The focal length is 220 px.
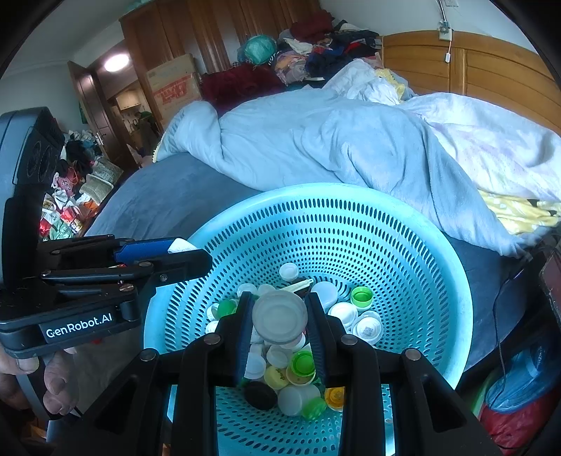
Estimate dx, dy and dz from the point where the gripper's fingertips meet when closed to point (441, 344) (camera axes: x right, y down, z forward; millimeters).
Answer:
(146, 56, 6)

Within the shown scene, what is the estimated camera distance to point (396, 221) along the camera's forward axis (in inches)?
9.65

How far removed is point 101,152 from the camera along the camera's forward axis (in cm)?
151.5

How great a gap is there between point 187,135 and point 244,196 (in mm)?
585

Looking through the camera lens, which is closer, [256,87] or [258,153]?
[258,153]

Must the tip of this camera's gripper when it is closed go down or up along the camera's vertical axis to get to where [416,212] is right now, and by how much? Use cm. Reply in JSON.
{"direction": "up", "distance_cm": 7.2}

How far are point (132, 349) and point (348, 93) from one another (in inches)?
50.75

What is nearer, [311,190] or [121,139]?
[311,190]

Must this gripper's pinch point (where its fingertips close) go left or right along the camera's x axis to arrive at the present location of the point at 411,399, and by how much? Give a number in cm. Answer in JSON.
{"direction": "right", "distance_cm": 4.1}

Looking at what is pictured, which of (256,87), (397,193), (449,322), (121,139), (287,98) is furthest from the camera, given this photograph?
(121,139)

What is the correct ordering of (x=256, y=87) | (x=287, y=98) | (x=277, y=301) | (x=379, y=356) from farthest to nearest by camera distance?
1. (x=256, y=87)
2. (x=287, y=98)
3. (x=277, y=301)
4. (x=379, y=356)

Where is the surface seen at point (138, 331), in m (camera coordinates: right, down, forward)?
(-0.251, 0.162, 0.307)

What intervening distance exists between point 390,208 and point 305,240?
5.56 inches

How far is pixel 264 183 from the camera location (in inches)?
22.12

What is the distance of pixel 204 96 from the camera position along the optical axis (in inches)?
51.72

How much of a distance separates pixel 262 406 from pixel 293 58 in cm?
191.2

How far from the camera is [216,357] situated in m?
0.071

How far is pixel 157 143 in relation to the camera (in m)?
3.267

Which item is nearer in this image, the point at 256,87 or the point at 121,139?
the point at 256,87

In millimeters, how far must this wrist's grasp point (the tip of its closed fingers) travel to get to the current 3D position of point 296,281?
199

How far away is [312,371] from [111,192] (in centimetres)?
211.2

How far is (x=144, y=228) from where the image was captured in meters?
0.589

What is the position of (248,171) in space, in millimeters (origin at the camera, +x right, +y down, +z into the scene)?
(-84, -202, 598)

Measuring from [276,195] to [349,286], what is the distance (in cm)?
17.4

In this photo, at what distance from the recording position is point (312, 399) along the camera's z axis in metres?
0.183

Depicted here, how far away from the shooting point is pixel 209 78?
1.308 m

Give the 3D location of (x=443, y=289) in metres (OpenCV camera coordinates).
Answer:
(0.167, 0.047, 0.164)
